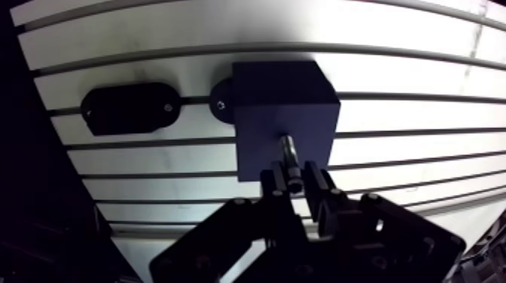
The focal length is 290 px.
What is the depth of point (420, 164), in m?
0.338
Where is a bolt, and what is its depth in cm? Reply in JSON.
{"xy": [288, 154], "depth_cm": 18.6}
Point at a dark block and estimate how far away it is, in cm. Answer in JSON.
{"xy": [271, 98], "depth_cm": 19.7}
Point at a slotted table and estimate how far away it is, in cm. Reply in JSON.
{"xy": [414, 74], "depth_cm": 25.1}
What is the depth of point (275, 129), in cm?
20.5
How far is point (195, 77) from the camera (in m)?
0.253
